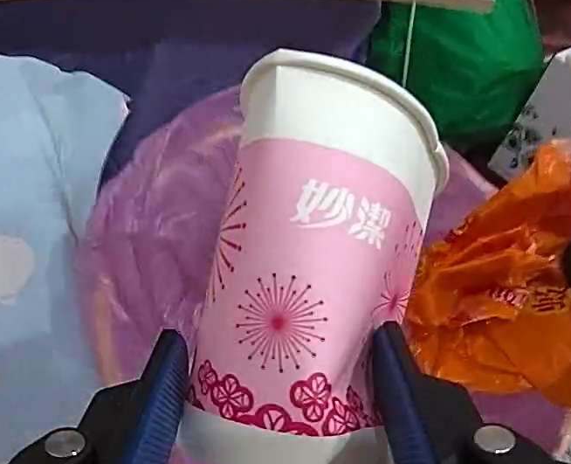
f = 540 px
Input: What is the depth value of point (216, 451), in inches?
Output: 4.1
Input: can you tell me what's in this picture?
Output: a gripper with two dark ribbed fingers is at a pink and white paper cup, with a crinkly orange wrapper, something green and shiny, and purple and light blue items around it.
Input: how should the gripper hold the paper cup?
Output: gently, so it doesn't get crushed
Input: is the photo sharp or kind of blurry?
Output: it's a bit soft, but the main shapes and patterns are still clear.
